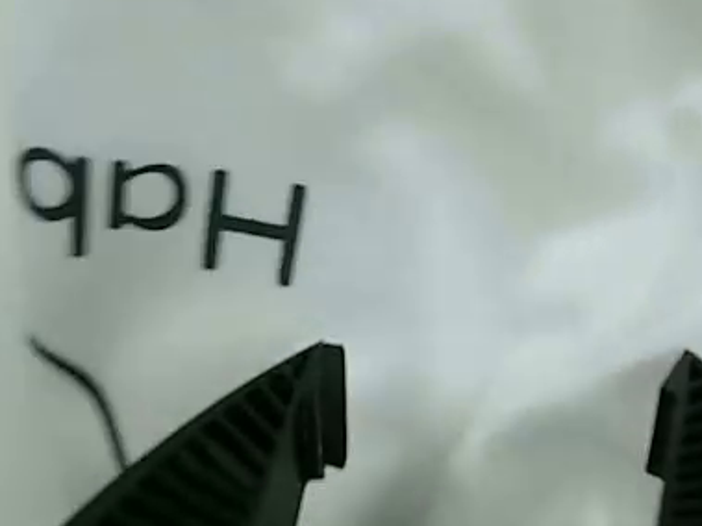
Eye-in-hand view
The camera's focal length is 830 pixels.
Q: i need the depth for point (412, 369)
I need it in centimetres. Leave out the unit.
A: 18.3
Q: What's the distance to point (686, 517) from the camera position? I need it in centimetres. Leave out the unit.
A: 9.0
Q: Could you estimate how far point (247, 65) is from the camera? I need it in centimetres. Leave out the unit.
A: 17.3
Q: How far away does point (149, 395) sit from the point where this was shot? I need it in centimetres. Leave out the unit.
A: 20.4
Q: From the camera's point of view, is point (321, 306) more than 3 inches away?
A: yes
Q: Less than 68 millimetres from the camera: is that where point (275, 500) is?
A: no
